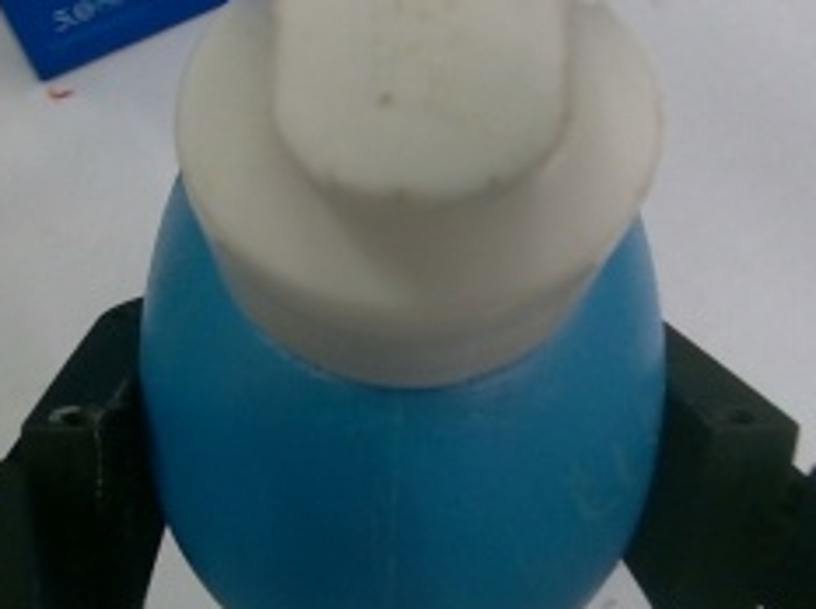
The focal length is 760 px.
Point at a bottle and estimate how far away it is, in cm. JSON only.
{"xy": [400, 320], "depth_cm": 5.5}
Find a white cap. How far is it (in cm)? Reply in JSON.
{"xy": [422, 120], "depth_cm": 5.0}
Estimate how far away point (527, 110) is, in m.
0.050
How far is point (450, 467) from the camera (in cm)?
6.9
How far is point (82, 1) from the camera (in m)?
0.331
